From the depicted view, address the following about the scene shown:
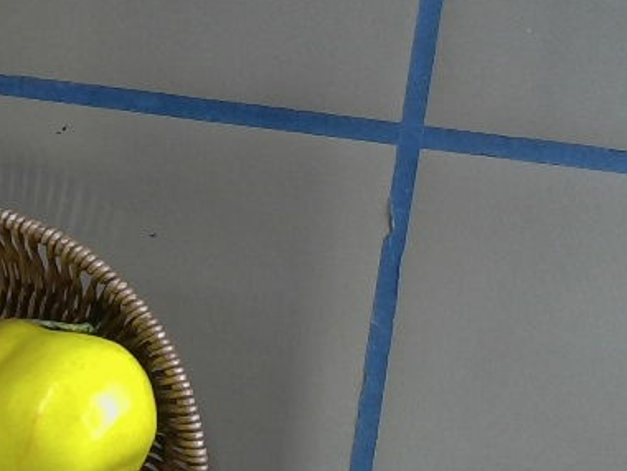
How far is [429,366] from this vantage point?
1.102ft

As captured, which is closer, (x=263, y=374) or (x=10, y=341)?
(x=10, y=341)

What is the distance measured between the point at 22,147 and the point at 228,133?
0.097 metres

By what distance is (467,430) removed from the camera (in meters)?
0.335

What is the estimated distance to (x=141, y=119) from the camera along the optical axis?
0.347 meters

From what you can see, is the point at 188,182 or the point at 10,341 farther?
the point at 188,182

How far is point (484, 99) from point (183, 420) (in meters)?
0.185

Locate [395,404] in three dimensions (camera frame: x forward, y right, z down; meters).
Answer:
(0.337, 0.036, 0.075)

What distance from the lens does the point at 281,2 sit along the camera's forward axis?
34.1 centimetres

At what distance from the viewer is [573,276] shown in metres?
0.330

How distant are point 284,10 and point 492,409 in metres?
0.198

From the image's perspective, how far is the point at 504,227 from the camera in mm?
333

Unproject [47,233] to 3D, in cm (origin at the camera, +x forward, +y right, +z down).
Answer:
(30.2, -10.6, -0.1)

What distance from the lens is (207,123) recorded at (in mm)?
344

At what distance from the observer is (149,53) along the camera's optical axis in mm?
346

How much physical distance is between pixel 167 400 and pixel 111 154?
4.58 inches

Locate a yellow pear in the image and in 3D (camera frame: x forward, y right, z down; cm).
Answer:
(58,417), at (27.2, -9.2, 6.5)
